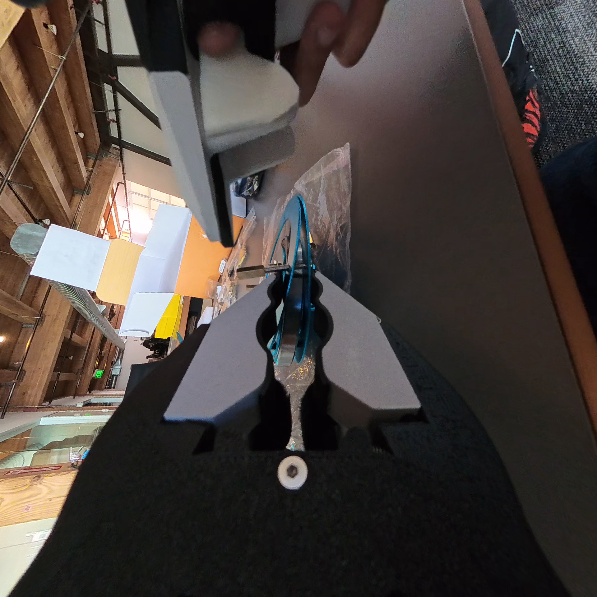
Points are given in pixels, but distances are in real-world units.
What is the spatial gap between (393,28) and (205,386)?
259 mm

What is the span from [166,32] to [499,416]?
180 mm

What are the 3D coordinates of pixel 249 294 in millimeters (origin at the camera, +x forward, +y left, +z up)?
(112, 22, 2)

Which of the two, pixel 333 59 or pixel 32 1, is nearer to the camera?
pixel 32 1

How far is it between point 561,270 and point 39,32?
21.472 feet

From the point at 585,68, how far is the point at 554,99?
7.3cm

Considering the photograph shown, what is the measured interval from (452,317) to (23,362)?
23.197 feet

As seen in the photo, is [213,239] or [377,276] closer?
[213,239]

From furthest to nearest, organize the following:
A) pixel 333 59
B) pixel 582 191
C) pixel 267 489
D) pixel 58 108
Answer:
pixel 58 108 → pixel 333 59 → pixel 582 191 → pixel 267 489

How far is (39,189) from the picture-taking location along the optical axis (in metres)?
4.835

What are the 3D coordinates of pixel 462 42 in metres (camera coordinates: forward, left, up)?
(0.126, -0.083, 0.129)

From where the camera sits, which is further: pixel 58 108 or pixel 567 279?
pixel 58 108

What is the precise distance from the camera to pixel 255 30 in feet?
0.337

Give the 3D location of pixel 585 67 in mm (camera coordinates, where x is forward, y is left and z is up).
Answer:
(669, -766, 617)

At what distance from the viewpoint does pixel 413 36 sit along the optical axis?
0.518ft

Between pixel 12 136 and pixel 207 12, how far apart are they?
629.7 centimetres

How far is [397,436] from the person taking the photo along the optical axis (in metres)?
0.060

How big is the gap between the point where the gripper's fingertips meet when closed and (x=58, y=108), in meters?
7.119

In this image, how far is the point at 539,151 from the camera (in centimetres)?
72.8

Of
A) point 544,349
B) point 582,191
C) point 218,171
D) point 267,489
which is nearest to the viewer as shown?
point 267,489

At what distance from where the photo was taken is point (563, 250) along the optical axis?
0.086 metres

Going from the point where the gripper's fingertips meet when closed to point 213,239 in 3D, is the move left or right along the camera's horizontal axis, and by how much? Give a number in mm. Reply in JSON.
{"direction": "left", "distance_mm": 42}

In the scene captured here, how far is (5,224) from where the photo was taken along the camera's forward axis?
4.058m

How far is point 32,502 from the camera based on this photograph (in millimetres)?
1763

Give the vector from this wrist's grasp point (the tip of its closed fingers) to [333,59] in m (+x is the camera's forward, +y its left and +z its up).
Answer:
(0.103, -0.035, 0.230)

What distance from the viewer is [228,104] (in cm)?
10.5

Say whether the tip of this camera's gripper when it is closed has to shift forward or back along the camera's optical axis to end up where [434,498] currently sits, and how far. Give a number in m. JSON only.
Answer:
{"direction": "back", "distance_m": 0.106}
